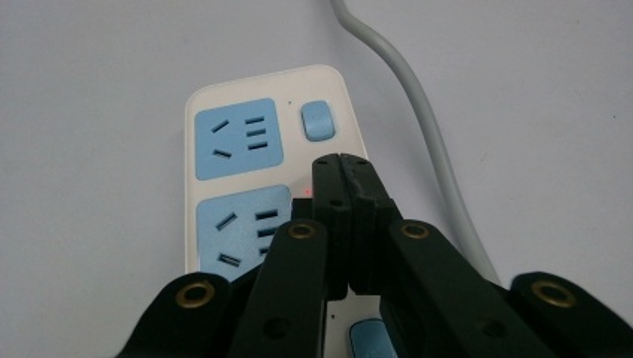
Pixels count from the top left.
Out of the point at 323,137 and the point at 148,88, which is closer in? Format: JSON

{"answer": "point at 323,137"}

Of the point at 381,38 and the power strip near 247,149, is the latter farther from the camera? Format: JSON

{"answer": false}

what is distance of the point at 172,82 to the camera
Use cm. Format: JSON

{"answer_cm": 18.6}

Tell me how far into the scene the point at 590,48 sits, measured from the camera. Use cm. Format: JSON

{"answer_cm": 17.3}

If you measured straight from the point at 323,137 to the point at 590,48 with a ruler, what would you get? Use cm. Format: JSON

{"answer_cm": 16.2}

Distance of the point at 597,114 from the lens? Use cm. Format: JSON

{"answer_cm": 15.5}

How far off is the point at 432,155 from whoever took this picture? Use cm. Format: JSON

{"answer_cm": 14.1}

